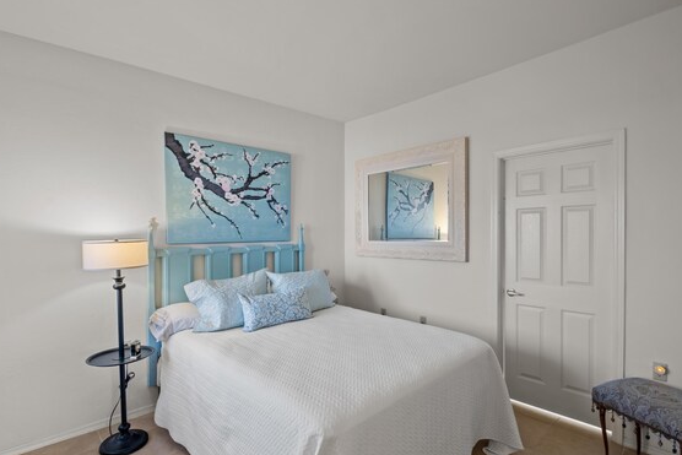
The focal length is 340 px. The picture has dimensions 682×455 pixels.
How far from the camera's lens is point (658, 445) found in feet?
6.87

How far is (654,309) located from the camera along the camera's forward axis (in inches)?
83.7

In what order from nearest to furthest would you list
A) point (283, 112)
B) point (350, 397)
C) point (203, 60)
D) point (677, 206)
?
1. point (350, 397)
2. point (677, 206)
3. point (203, 60)
4. point (283, 112)

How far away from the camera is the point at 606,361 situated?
7.65 ft

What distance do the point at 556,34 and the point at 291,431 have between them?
283 centimetres

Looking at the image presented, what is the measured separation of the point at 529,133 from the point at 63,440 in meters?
4.01

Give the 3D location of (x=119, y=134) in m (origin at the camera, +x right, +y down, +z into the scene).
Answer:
(-1.67, -0.70, 2.57)

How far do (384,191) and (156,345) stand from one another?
100 inches

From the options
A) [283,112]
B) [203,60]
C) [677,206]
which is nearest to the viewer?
[677,206]

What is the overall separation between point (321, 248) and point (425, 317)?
1.34 meters

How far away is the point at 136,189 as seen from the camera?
264cm

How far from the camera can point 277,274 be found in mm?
3110

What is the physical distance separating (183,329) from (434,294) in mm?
2187

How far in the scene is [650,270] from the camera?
7.03 ft

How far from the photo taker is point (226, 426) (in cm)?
171

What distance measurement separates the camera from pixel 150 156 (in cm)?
271

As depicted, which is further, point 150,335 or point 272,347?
point 150,335

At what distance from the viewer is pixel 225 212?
308cm

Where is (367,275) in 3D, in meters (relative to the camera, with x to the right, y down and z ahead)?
(0.30, 0.55, 3.87)

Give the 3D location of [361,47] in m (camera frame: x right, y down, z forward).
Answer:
(0.14, -1.26, 2.44)

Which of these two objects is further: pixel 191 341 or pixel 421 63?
pixel 421 63

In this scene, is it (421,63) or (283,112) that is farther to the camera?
(283,112)

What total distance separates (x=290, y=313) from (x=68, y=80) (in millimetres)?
2282
